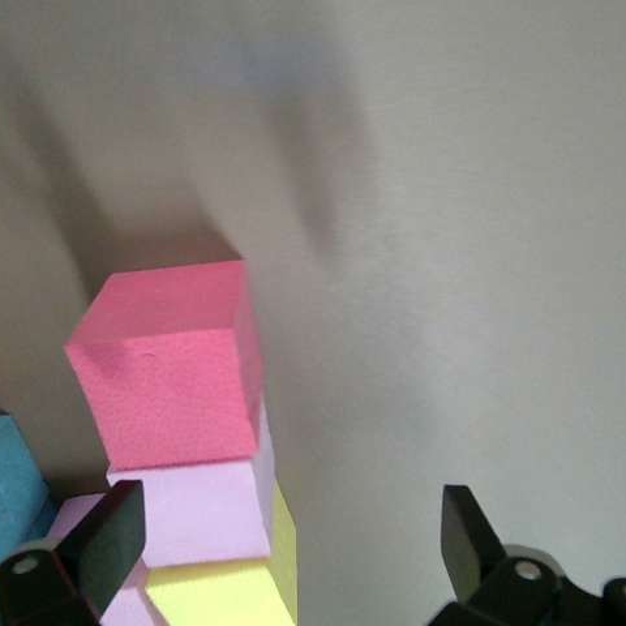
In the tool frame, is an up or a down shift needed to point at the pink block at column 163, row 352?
up
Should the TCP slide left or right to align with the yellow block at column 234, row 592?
left
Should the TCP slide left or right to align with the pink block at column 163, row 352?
left
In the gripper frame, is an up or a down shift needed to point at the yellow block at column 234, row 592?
down
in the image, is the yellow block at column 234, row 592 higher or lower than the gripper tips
lower
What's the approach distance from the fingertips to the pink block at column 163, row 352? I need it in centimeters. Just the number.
1.5
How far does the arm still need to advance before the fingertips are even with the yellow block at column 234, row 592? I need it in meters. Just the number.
0.068
